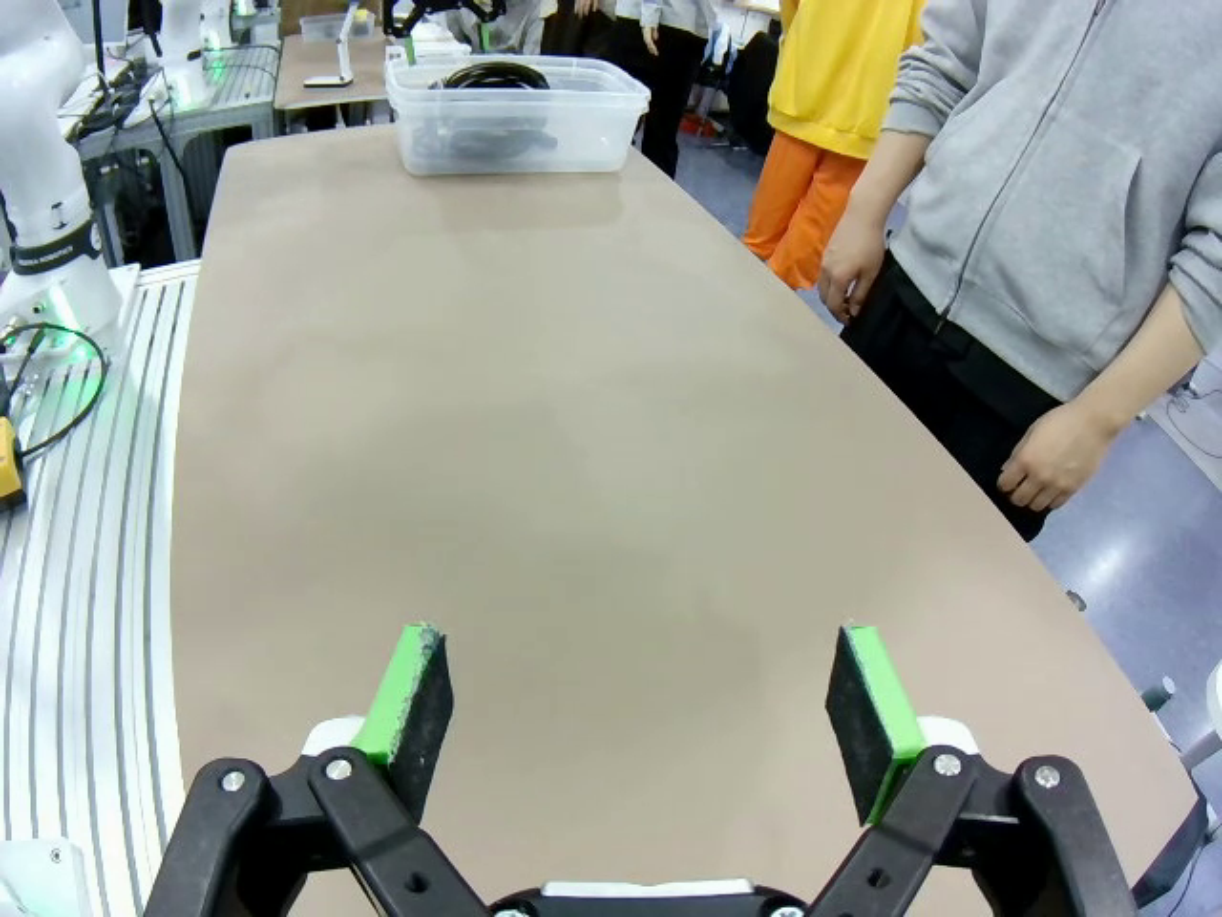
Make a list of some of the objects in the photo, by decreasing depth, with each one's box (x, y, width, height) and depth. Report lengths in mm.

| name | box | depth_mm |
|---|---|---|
| clear plastic bin | [300, 10, 76, 32] | 1993 |
| clear plastic bin | [386, 48, 263, 128] | 780 |
| coiled black cable | [414, 61, 142, 111] | 764 |

